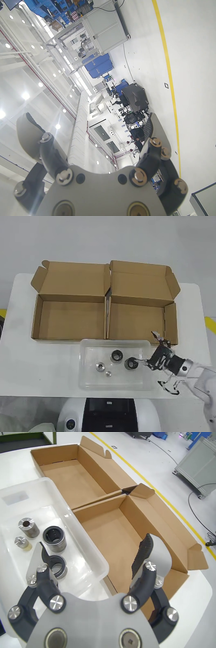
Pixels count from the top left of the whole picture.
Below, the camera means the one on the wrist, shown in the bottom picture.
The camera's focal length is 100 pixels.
required jaw opening for the cylinder located at column 28, row 527: 4.0 centimeters
the cylinder located at column 28, row 527 distance to camera: 25.2 centimeters
the cylinder located at column 28, row 527 estimated length: 6.0 centimeters
